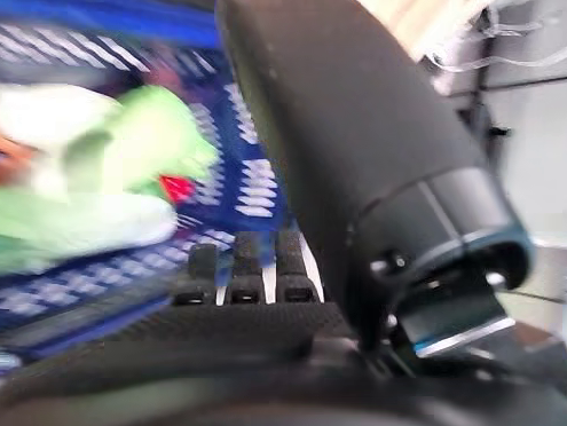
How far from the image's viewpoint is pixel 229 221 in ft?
1.836

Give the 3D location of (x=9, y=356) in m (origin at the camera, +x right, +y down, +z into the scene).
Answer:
(-0.218, 0.115, 0.277)

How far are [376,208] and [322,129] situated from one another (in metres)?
0.017

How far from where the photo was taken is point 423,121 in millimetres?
55

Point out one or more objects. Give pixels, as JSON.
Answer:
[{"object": "basket", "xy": [241, 183]}]

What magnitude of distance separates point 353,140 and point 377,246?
0.057ft

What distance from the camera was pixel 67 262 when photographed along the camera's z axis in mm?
415

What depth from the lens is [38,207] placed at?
38.7 centimetres

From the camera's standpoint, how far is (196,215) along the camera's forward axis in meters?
0.584

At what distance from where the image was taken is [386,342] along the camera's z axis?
0.058m

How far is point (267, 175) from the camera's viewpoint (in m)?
0.528

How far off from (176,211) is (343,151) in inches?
21.84

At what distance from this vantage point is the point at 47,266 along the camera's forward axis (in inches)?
15.62

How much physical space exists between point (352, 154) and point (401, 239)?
0.050 ft

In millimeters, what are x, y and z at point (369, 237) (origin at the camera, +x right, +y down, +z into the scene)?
(13, 4, 51)
